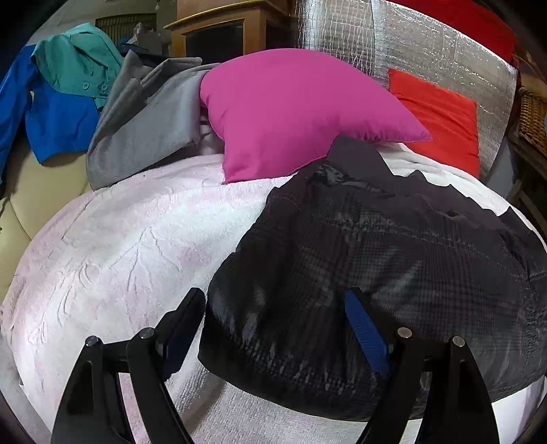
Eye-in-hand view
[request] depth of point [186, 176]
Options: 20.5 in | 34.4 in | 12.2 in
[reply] 12.2 in
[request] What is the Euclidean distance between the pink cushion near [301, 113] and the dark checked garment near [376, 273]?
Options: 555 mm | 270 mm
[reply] 270 mm
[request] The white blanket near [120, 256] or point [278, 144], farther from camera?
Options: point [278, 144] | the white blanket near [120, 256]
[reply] point [278, 144]
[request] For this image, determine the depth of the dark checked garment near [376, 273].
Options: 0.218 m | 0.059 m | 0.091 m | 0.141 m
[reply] 0.141 m
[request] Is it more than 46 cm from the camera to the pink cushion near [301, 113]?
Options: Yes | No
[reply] No
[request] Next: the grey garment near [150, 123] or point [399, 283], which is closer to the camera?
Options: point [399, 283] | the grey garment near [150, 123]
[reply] point [399, 283]
